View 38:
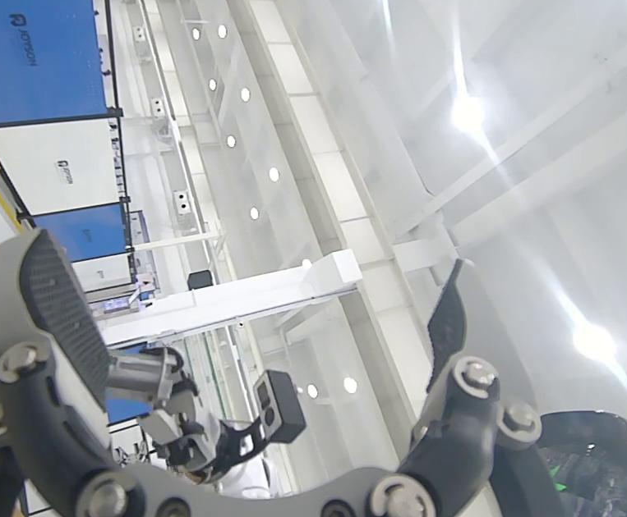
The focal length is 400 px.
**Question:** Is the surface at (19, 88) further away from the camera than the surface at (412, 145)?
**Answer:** No

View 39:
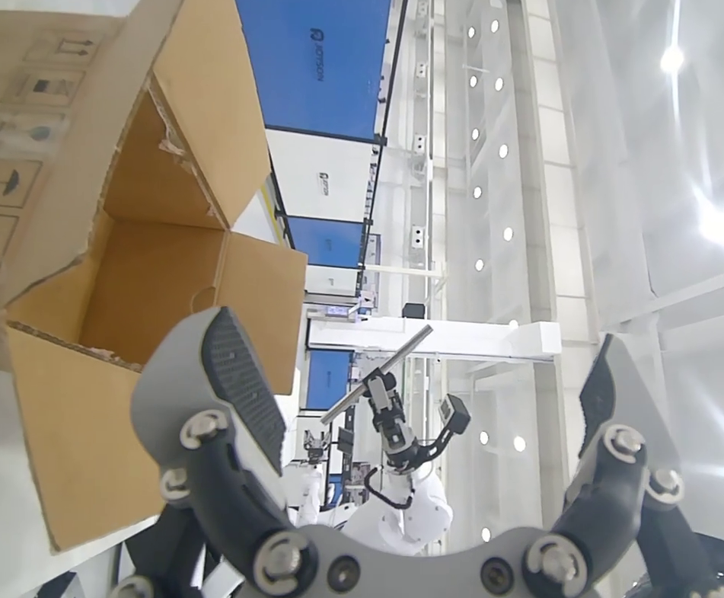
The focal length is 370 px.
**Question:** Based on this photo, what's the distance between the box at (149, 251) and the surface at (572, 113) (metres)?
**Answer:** 6.50m

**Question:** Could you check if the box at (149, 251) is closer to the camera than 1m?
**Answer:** Yes

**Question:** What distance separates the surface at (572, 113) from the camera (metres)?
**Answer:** 5.24m

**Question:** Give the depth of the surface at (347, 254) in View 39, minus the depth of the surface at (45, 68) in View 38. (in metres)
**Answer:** 2.81m

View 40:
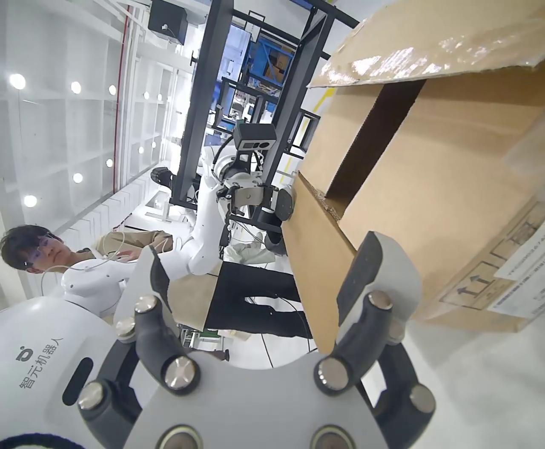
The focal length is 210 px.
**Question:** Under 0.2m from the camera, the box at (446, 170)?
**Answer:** Yes

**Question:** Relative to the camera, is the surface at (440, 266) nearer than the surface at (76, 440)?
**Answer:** Yes

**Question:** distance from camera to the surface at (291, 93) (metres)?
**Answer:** 0.82m

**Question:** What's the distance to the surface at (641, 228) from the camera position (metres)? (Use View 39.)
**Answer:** 4.01m

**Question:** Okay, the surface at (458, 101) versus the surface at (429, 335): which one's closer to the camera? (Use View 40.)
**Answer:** The surface at (458, 101)

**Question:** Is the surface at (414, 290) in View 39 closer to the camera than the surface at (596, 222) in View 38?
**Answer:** No

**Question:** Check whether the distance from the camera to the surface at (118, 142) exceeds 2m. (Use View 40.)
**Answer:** Yes

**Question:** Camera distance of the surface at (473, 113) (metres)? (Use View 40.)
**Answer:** 0.11m

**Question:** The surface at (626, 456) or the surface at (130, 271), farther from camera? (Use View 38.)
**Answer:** The surface at (130, 271)

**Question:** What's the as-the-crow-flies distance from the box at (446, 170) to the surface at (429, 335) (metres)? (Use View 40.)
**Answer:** 0.24m

